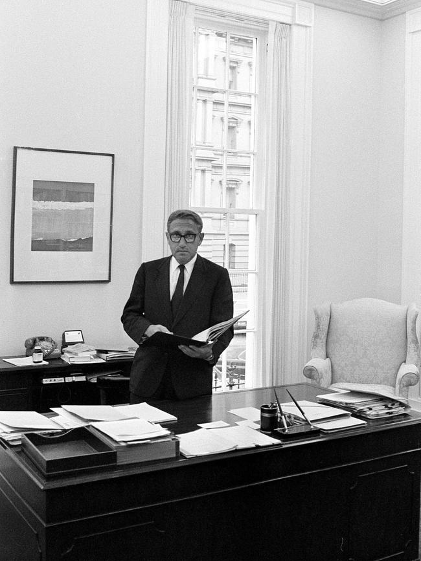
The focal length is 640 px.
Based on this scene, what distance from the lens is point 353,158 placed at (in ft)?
21.7

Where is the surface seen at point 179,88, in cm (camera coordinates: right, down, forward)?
(-28, -168, 561)

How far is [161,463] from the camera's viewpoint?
240cm

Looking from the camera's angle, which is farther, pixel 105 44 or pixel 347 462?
pixel 105 44

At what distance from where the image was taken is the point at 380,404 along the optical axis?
3277 mm

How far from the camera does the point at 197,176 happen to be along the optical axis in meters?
5.92

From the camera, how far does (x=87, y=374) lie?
480cm

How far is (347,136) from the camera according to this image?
21.6ft

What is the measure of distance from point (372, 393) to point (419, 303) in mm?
3185

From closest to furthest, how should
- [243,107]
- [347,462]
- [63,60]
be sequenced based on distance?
[347,462] < [63,60] < [243,107]

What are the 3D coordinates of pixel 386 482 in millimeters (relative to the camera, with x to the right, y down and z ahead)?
(838, 963, 3043)

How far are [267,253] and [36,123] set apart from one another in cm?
243

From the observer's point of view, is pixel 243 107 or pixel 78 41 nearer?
pixel 78 41

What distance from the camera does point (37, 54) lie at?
16.5ft

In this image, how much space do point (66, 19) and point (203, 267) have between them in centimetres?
271

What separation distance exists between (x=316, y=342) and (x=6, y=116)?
3269 millimetres

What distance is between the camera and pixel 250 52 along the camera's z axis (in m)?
6.18

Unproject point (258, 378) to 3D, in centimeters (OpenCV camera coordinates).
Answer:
(47, 95, 617)

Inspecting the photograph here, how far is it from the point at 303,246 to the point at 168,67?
2.13 m

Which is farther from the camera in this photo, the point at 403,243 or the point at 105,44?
the point at 403,243

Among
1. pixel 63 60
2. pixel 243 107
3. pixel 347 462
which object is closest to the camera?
pixel 347 462

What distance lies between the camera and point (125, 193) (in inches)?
214

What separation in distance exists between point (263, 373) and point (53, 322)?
2103 millimetres
